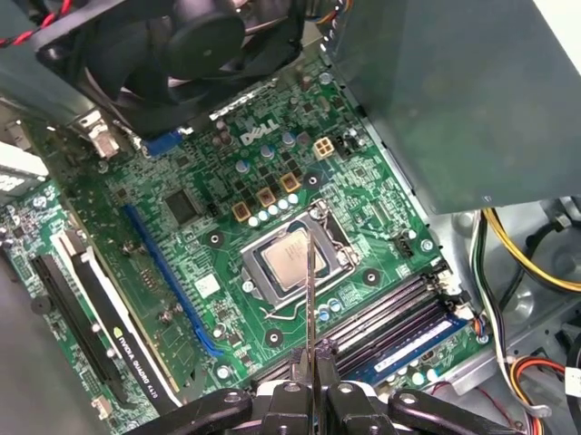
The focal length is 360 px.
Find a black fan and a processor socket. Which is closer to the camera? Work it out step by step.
Black fan: at (160, 62), depth ≈ 14.0 cm
Processor socket: at (275, 258), depth ≈ 23.1 cm
Depths: 14.0 < 23.1
Closer: black fan
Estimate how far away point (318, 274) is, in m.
0.232
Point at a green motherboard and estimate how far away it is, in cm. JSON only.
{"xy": [212, 217], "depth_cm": 23.6}
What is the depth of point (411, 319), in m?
0.232
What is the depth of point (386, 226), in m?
0.241
